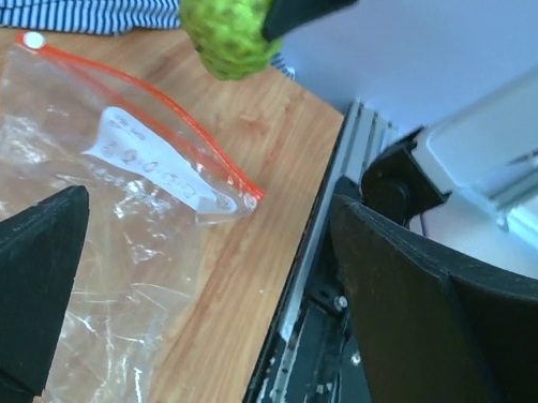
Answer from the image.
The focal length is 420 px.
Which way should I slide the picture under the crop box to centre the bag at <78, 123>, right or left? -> Right
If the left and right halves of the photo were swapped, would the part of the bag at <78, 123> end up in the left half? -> No
